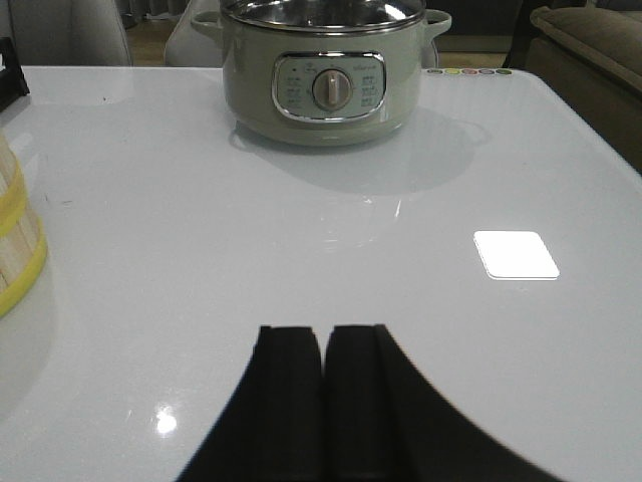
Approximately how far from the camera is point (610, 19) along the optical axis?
1.277 metres

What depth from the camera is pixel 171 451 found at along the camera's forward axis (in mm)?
290

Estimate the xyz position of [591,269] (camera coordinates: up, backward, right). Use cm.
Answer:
(-3.4, -42.6, 23.4)

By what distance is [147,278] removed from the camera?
407 millimetres

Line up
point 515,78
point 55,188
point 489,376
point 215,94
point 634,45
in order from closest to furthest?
point 489,376
point 55,188
point 215,94
point 515,78
point 634,45

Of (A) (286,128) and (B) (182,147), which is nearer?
(A) (286,128)

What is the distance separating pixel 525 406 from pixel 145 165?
443mm

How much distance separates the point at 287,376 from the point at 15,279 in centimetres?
35.9

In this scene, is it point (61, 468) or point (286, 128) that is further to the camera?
point (286, 128)

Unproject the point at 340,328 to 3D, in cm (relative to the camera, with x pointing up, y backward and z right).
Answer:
(-2.4, -11.9, 0.5)

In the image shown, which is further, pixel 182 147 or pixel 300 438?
pixel 182 147

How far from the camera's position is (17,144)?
0.589 metres

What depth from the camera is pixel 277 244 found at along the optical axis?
44.3 cm

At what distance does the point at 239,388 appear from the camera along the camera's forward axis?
3.72 inches

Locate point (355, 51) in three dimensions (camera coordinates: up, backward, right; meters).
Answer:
(0.179, -0.502, 0.038)

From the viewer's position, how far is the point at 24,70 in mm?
782

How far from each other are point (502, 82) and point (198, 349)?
0.648 m

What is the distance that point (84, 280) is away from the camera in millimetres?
404

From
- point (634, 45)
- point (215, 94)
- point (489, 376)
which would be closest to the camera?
point (489, 376)

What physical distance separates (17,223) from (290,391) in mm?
366

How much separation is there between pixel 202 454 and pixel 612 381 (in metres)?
0.344

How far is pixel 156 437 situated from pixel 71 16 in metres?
0.807

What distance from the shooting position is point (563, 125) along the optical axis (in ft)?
2.167
